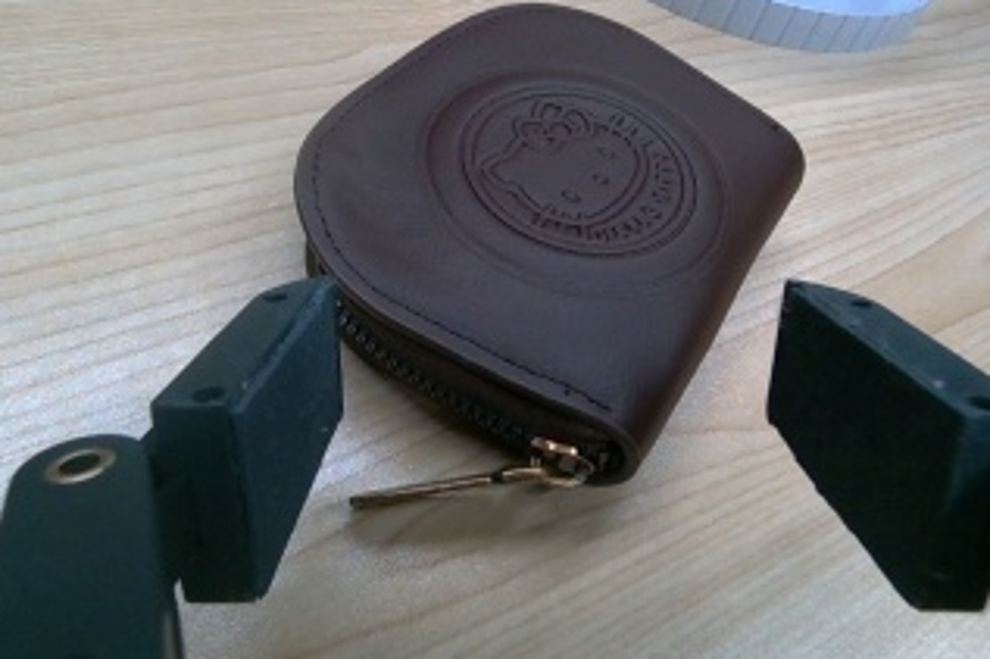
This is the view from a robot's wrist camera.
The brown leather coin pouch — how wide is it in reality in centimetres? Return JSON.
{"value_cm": 8.6}
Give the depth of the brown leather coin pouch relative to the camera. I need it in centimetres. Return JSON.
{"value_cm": 13.5}
